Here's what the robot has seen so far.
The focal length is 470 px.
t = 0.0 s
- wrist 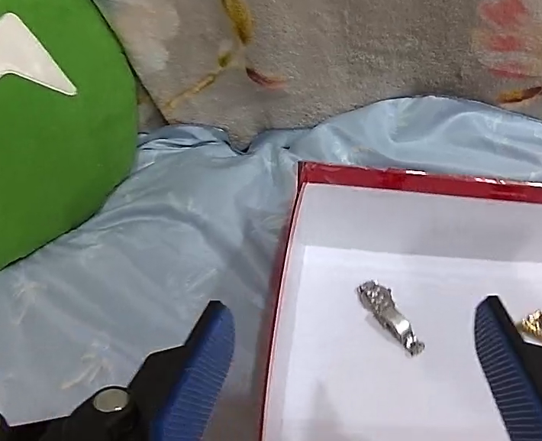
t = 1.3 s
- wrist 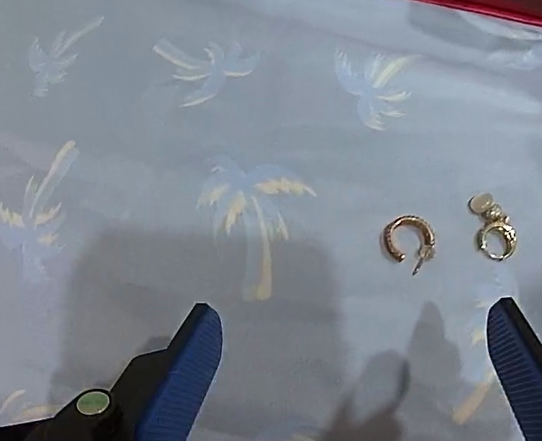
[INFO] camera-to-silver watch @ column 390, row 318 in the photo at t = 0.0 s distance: 34.2 cm.
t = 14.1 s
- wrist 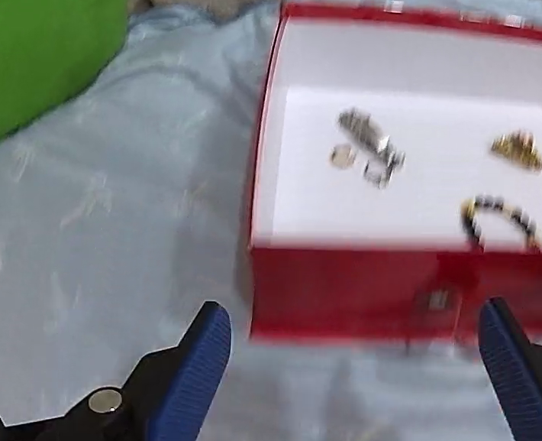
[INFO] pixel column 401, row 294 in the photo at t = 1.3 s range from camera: 15.6 cm.
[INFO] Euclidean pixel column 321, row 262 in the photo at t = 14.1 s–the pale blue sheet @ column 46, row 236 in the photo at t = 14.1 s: 22.3 cm.
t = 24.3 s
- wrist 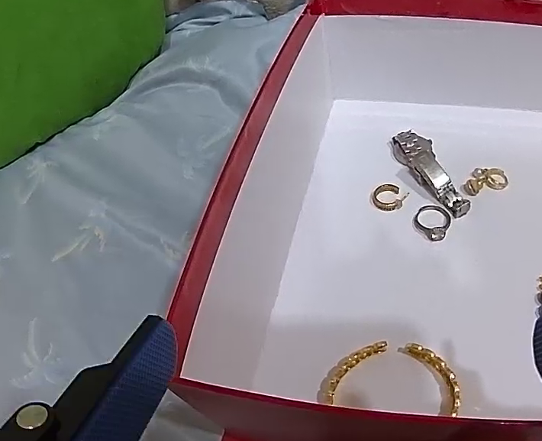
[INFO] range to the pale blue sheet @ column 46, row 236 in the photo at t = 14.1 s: 32.6 cm.
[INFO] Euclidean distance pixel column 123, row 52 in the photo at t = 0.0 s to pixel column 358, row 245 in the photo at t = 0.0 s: 30.1 cm.
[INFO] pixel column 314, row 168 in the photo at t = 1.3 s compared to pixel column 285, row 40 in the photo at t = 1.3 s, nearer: Pixel column 314, row 168 in the photo at t = 1.3 s.
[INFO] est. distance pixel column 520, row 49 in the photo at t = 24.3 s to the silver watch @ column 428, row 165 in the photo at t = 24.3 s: 10.1 cm.
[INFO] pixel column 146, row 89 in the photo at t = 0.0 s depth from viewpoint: 47.1 cm.
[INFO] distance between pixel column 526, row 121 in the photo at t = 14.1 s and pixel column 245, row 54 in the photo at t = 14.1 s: 28.0 cm.
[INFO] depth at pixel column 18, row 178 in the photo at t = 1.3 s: 17.9 cm.
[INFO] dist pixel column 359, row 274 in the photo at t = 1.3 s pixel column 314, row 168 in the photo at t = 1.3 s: 4.6 cm.
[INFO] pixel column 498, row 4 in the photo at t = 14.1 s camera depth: 43.6 cm.
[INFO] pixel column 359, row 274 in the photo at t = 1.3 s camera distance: 16.0 cm.
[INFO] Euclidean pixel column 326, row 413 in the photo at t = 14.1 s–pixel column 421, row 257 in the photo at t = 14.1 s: 10.4 cm.
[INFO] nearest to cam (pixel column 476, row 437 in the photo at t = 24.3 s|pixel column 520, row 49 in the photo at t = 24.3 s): Pixel column 476, row 437 in the photo at t = 24.3 s.
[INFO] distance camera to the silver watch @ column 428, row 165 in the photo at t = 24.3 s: 26.8 cm.
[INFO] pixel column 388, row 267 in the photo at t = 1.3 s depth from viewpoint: 16.1 cm.
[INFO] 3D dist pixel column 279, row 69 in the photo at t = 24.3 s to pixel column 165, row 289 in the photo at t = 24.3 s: 13.8 cm.
